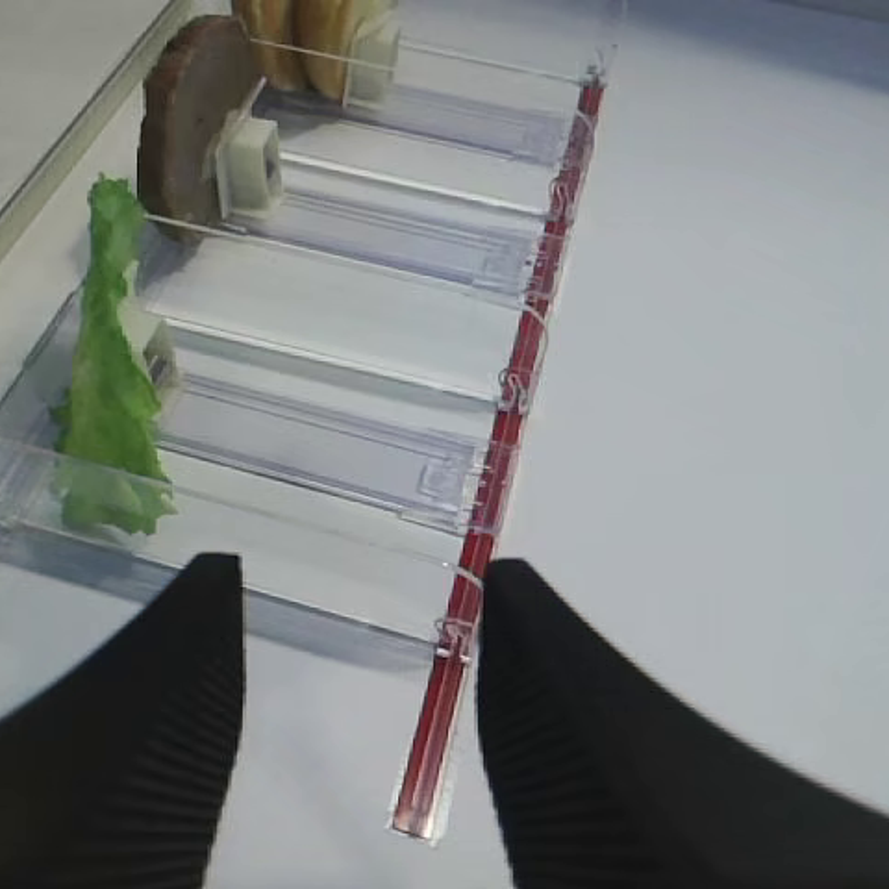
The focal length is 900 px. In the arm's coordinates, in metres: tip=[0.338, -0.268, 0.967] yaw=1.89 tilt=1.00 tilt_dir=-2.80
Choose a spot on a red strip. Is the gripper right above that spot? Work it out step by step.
Red strip: at (415, 810)
Where the gripper would land: (386, 848)
Gap right in the image ~ 0.009 m
Gap up in the image ~ 0.010 m
Image right, in the arm's axes = (cos(yaw), sin(yaw)) = (cos(1.89), sin(1.89)) = (-0.314, 0.949)
Image up, in the arm's axes = (-sin(yaw), cos(yaw)) = (-0.949, -0.314)
Move = gap right * image right + gap up * image up = 0.009 * (-0.314, 0.949) + 0.010 * (-0.949, -0.314) = (-0.012, 0.005) m
New position = tip + move = (0.338, -0.268) + (-0.012, 0.005) = (0.326, -0.263) m
Length of the move = sqrt((-0.012)**2 + 0.005**2) = 0.013 m
Lined up (within 0.02 m)? 0.013 < 0.02, so yes
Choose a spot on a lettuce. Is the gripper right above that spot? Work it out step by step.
Lettuce: at (106, 412)
Where the gripper would land: (386, 848)
Gap right in the image ~ -0.084 m
Gap up in the image ~ 0.109 m
Image right, in the arm's axes = (cos(yaw), sin(yaw)) = (cos(1.89), sin(1.89)) = (-0.314, 0.949)
Image up, in the arm's axes = (-sin(yaw), cos(yaw)) = (-0.949, -0.314)
Move = gap right * image right + gap up * image up = -0.084 * (-0.314, 0.949) + 0.109 * (-0.949, -0.314) = (-0.077, -0.114) m
New position = tip + move = (0.338, -0.268) + (-0.077, -0.114) = (0.261, -0.382) m
Length of the move = sqrt((-0.077)**2 + (-0.114)**2) = 0.138 m
Lined up (within 0.02 m)? 0.138 >= 0.02, so no
